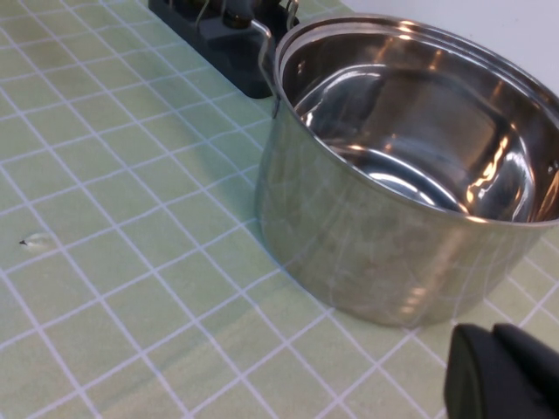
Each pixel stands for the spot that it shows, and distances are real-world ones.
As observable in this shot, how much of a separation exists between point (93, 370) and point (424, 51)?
0.349 meters

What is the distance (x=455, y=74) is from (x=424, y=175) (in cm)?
9.6

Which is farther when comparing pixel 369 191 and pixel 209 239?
pixel 209 239

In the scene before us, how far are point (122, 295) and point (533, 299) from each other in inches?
12.76

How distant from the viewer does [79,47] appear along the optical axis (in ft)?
1.710

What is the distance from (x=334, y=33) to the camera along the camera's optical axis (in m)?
0.412

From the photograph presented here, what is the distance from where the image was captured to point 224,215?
0.419 m

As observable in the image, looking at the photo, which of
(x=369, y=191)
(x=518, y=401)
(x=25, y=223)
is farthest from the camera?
(x=25, y=223)

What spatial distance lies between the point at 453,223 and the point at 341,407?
13.5 centimetres

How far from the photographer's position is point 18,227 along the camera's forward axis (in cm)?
36.7

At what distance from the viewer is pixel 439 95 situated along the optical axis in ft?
1.510

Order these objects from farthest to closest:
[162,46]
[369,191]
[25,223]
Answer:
[162,46], [25,223], [369,191]

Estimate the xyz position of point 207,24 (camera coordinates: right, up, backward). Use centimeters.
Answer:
(-7.7, 21.7, -58.6)

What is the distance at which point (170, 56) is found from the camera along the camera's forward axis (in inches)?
21.65

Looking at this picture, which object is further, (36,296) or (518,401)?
(36,296)

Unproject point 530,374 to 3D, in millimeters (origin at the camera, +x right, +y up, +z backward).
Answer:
(44, -27, -93)

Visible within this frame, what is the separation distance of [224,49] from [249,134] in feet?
0.414

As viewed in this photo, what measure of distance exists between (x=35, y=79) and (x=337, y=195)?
31.5 cm

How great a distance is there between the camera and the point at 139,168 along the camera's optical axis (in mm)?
431

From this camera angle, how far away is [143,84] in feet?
1.664

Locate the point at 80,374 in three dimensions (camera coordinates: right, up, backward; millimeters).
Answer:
(-114, -89, -309)

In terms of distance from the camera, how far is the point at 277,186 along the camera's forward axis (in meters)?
0.367

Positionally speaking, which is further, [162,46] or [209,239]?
[162,46]
